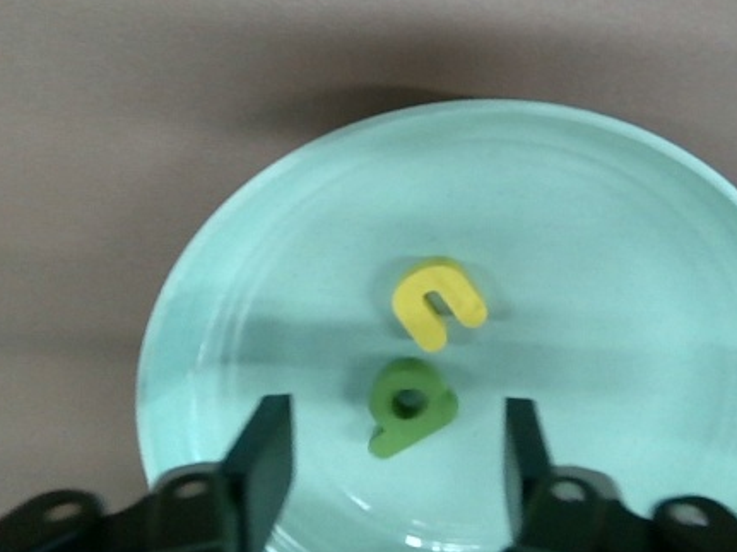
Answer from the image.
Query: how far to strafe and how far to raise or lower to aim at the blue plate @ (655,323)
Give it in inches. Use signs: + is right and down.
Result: 3.0, -0.6
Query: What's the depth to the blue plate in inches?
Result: 8.1
